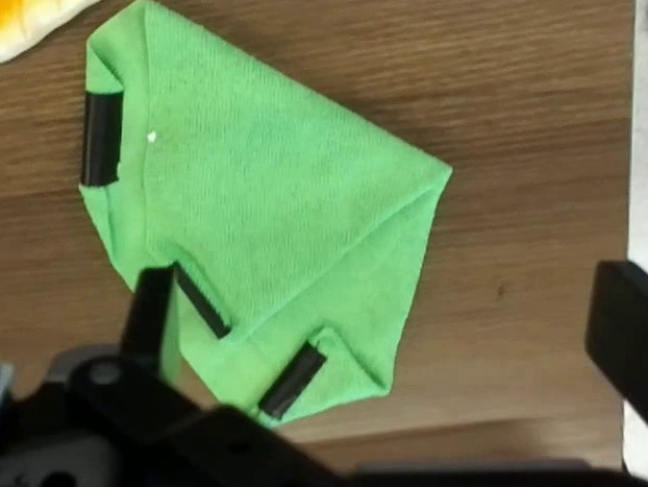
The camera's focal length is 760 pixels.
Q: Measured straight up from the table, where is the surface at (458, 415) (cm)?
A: around 0.0 cm
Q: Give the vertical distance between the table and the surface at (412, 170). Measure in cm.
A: around 1.7 cm
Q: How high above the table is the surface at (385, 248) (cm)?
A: around 1.6 cm
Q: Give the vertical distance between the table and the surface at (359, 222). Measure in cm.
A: around 1.6 cm
